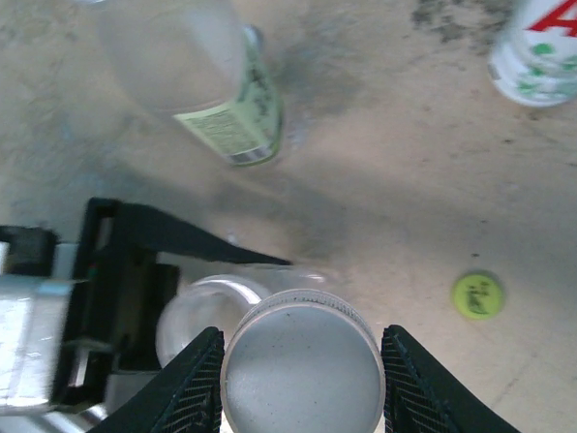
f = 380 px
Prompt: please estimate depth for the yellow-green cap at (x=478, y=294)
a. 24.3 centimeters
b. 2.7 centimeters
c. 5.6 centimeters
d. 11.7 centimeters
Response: a

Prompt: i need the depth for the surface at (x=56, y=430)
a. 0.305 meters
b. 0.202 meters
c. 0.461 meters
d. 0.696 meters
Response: a

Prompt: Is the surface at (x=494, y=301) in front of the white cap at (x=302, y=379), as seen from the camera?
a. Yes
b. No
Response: b

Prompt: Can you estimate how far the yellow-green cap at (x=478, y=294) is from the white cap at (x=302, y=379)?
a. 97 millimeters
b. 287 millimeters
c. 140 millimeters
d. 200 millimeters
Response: d

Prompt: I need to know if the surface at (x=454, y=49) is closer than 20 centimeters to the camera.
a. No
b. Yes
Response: a

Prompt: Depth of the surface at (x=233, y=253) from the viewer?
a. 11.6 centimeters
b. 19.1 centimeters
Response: b

